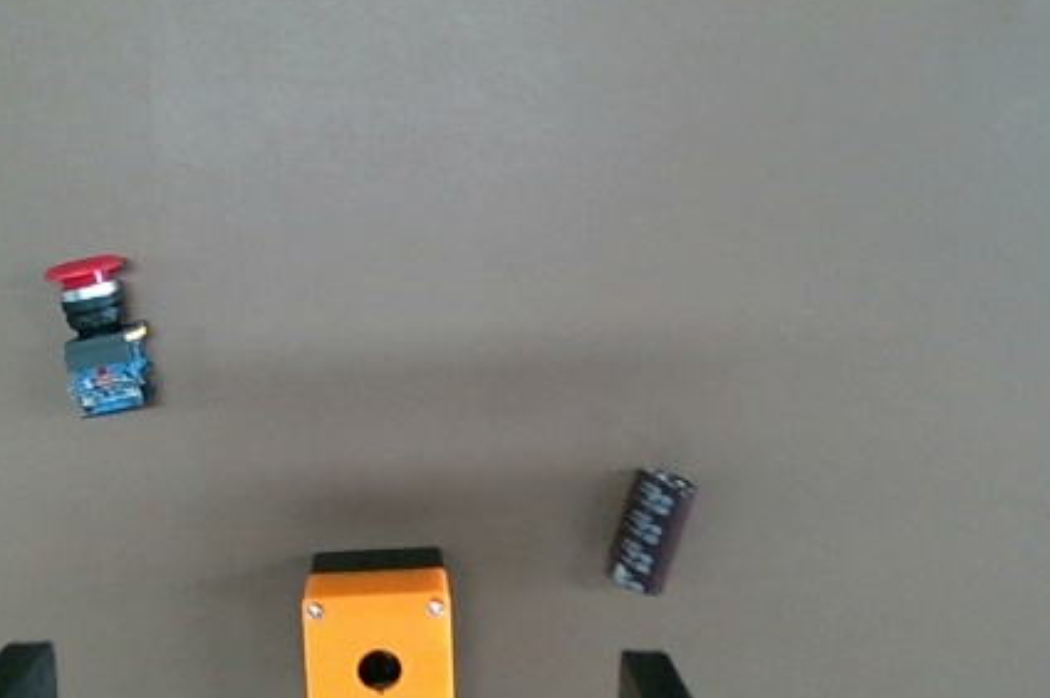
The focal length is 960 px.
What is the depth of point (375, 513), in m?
0.525
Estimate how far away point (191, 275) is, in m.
0.503
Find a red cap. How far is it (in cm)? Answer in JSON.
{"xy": [92, 271], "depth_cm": 47.3}
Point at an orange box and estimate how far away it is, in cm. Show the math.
Pixel: (380, 605)
Edge pixels: (306, 650), (452, 643)
Span in the image = sqrt((452 - 306)^2 + (650 - 643)^2) = 146 px
Physical span: about 7.1 cm
Depth = focal length * physical span / span in the image = 960 * 7.1 / 146 = 46.7 cm
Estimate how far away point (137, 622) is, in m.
0.531
